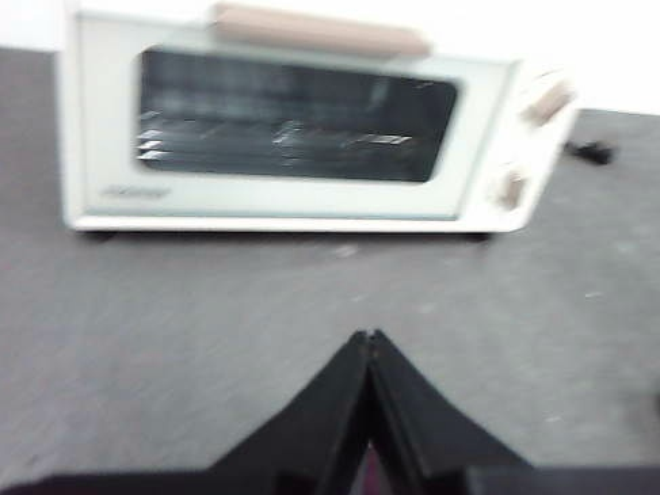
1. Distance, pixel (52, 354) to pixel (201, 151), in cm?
Approx. 16 cm
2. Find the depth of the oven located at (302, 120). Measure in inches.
Approx. 17 in
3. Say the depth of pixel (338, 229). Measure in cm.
Approx. 49 cm
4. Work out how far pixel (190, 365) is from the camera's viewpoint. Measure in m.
Approx. 0.39 m
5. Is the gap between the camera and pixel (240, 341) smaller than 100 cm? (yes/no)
Yes
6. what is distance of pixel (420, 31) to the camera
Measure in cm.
Approx. 39 cm
